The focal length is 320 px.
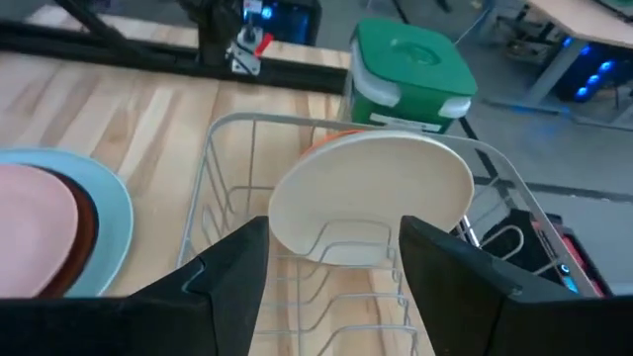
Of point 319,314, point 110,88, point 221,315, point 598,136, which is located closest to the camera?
point 221,315

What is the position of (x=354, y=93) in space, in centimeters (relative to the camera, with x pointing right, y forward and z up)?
(4.5, 37.5, 9.5)

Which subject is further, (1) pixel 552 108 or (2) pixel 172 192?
(1) pixel 552 108

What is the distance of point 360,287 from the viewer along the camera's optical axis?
0.37 m

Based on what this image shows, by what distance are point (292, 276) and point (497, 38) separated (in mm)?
4095

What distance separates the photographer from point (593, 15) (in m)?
2.20

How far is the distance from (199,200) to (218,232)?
0.06m

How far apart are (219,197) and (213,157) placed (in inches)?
2.60

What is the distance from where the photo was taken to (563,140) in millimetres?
2319

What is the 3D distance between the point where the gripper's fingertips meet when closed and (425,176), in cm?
20.0

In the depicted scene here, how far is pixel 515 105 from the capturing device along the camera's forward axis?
2.50 meters

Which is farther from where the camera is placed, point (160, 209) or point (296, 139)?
point (296, 139)

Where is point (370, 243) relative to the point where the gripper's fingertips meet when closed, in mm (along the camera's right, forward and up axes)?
(51, 250, -57)

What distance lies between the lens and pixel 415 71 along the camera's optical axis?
1.140 ft

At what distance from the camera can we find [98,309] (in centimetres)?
3.6

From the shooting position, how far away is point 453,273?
0.07 metres

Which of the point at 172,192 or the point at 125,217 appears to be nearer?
the point at 125,217

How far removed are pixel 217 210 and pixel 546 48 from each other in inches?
153.99

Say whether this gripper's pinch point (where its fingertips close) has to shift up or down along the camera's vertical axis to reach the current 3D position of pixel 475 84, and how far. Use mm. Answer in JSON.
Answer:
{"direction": "up", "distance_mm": 119}

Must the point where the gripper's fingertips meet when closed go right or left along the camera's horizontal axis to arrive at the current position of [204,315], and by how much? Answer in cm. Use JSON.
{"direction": "left", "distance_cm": 3.0}

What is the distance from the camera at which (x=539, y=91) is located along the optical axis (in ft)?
8.06

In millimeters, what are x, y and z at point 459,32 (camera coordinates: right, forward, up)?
(1487, 3309, 1482)

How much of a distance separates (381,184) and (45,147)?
1.422ft

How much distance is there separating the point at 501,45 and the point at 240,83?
3704mm

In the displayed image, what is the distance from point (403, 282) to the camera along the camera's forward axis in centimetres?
38.3

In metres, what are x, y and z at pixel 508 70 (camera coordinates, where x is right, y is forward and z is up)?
(1.803, 2.982, 0.978)

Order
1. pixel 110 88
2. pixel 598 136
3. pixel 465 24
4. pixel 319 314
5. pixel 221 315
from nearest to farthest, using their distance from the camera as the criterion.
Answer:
pixel 221 315, pixel 319 314, pixel 110 88, pixel 598 136, pixel 465 24
